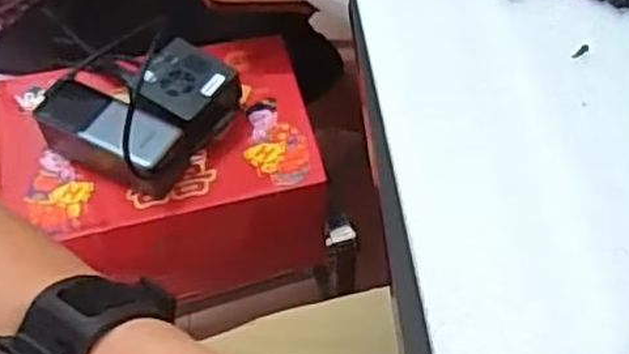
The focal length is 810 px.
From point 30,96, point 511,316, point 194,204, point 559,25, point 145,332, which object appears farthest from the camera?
point 30,96

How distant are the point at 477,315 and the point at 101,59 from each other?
1.970ft

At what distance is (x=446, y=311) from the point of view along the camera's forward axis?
337 millimetres

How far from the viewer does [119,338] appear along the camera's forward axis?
27.8 centimetres

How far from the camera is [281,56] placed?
0.865 metres

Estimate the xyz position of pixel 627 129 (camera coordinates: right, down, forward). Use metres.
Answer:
(0.158, -0.024, 0.397)

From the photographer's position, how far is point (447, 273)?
34.9 centimetres

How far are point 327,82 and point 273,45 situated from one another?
178 millimetres

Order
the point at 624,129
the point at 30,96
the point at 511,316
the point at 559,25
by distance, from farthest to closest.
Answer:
the point at 30,96, the point at 559,25, the point at 624,129, the point at 511,316

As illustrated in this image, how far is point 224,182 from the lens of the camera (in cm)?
76.5

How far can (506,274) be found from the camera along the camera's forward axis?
349 millimetres

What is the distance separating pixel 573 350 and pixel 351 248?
60.3 cm

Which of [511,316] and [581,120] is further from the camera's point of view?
[581,120]

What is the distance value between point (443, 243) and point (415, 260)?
0.63 inches

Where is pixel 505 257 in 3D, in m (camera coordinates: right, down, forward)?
(0.085, 0.036, 0.353)

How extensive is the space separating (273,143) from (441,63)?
38.2cm

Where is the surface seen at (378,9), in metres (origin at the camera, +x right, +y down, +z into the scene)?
(0.036, -0.093, 0.450)

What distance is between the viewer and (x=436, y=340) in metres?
0.331

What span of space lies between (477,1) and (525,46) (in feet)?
0.130

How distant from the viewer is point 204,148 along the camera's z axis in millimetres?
793

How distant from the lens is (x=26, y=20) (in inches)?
38.25

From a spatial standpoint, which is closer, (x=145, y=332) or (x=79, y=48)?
(x=145, y=332)

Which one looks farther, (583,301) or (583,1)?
(583,1)
